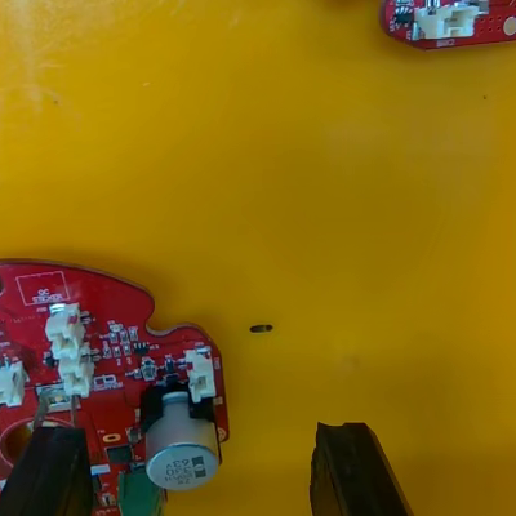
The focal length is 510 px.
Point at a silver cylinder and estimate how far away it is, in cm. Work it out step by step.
Location: (176, 450)
Opposite edges: (146, 441), (217, 441)
Apparent size = 217 − 146 = 71 px
Real size ≈ 1.6 cm
Depth = focal length × real size ÷ apparent size = 510 × 1.6 ÷ 71 = 11.5 cm
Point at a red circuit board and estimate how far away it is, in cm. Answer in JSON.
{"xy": [118, 336], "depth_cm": 11.1}
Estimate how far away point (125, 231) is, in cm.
11.7
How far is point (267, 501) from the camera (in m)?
0.146
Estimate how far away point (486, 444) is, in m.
0.148
